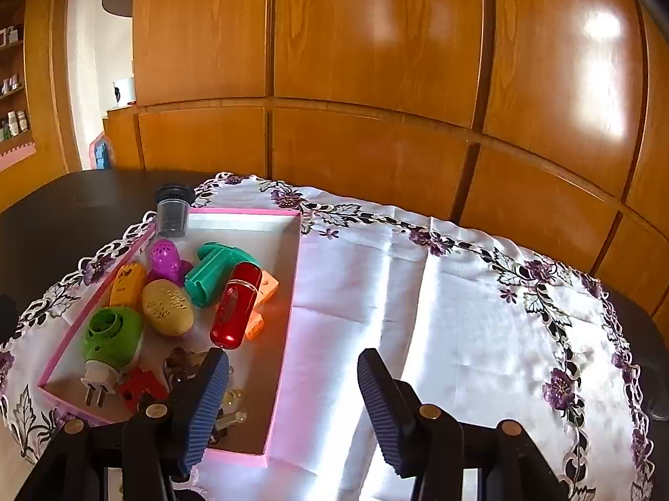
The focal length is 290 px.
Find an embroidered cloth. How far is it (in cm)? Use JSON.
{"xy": [465, 324], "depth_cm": 27.4}
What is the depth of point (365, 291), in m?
0.305
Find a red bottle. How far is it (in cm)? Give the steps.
Position in the image: (236, 305)
Endpoints: (220, 300), (252, 310)
Apparent size = sqrt((252 - 220)^2 + (310 - 300)^2) = 34 px
True size ≈ 2.7 cm
Depth = focal length * true size / apparent size = 290 * 2.7 / 34 = 23.0 cm
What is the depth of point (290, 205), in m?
0.458
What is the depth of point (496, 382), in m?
0.216
